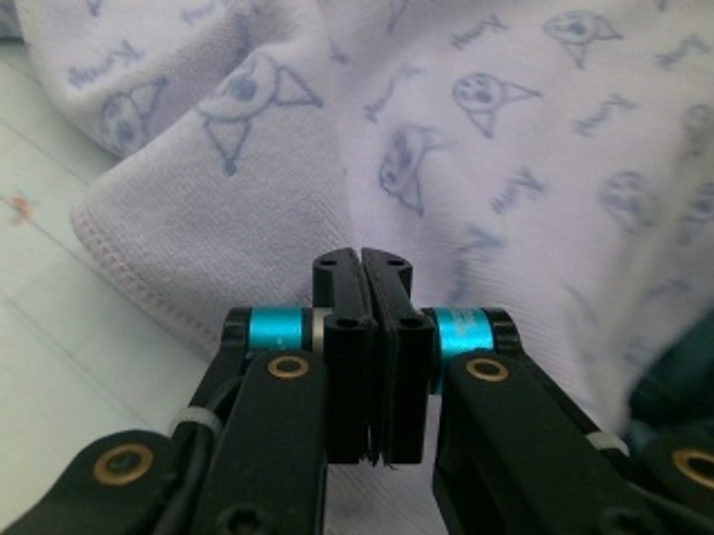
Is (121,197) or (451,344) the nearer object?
(451,344)

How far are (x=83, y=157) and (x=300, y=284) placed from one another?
9.0cm

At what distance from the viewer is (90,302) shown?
4.86 inches

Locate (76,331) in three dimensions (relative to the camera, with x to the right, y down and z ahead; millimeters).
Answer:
(-73, 17, 119)

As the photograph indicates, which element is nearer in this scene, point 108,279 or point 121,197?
point 121,197

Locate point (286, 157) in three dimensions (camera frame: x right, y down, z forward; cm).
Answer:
(-1.7, -2.7, 11.6)

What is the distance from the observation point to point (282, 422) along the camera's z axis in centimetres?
6.0

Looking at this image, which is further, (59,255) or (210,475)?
(59,255)

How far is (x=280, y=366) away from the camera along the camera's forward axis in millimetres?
72

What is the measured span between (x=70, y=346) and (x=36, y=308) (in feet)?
0.051

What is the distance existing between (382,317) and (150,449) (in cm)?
4.2

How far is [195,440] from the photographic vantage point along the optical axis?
0.198ft

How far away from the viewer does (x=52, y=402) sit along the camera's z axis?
0.361 feet

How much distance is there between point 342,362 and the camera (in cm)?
7.8

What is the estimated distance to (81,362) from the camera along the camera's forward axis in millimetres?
115

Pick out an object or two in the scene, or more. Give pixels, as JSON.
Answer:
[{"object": "cloth", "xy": [527, 134]}]

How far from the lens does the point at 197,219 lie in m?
0.108

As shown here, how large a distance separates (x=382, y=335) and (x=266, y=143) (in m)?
0.060
